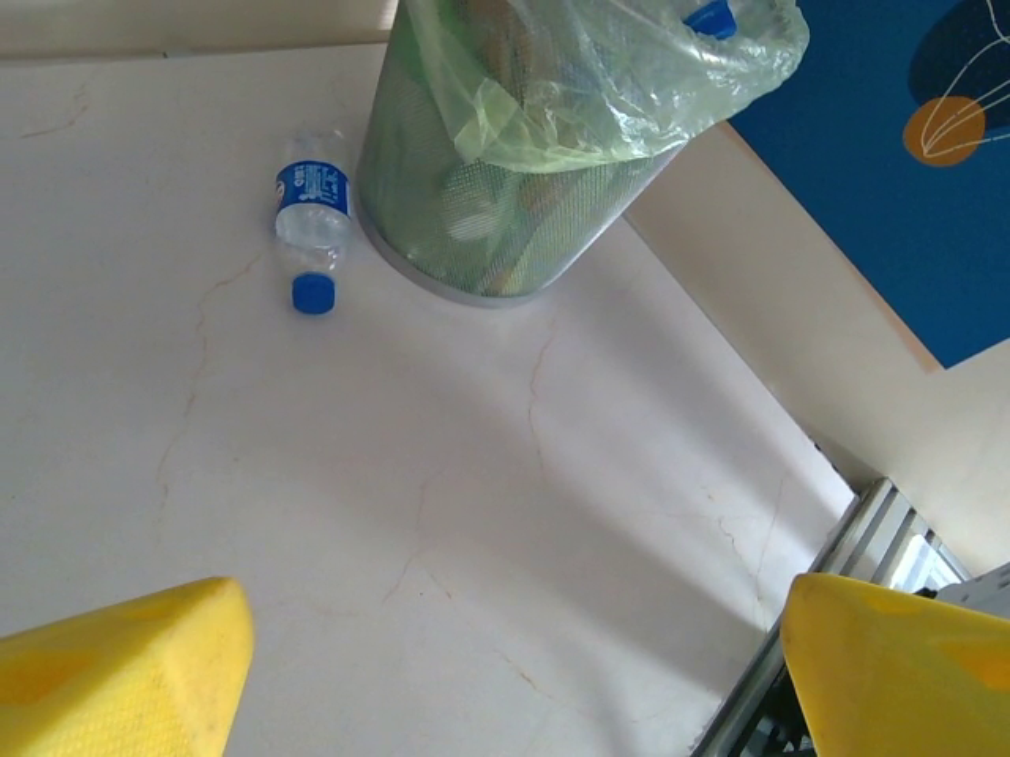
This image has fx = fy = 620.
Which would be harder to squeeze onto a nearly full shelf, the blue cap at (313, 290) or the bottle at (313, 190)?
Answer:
The bottle
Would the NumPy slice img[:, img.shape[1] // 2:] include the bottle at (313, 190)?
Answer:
No
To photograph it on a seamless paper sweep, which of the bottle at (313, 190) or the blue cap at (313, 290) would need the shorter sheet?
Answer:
The blue cap
